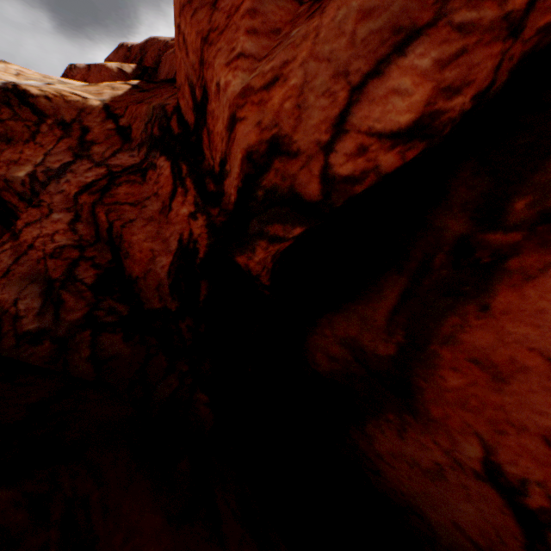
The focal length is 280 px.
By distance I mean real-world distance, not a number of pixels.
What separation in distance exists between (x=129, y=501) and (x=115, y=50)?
87.7 ft

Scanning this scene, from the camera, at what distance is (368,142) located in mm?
3510

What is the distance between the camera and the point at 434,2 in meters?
3.04

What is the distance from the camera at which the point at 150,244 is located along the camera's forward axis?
546 centimetres

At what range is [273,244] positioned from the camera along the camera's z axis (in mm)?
4398

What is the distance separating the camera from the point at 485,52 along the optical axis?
284cm

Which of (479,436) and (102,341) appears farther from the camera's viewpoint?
(102,341)

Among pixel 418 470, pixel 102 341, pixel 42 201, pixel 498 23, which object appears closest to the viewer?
pixel 498 23

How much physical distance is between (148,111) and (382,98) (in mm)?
4976

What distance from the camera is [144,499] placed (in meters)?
3.19

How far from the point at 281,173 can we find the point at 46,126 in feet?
20.2

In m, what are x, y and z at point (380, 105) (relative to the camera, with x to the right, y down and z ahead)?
(1.30, -2.10, 3.40)

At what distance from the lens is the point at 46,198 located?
5.93 m

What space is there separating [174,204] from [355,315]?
13.4ft

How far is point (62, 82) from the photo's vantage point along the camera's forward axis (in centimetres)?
753

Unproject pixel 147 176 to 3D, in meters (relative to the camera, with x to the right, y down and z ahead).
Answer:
(-2.73, -2.12, 5.88)

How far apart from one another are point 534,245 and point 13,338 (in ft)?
27.9

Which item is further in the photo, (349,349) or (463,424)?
(349,349)

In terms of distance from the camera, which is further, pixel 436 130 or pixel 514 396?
pixel 514 396

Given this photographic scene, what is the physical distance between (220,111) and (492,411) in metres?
5.78

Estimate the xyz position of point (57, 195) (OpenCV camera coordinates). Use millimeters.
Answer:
(-4688, -1711, 5918)

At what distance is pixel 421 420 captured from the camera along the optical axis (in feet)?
14.9

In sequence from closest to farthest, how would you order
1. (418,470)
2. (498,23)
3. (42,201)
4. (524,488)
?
(498,23), (524,488), (418,470), (42,201)
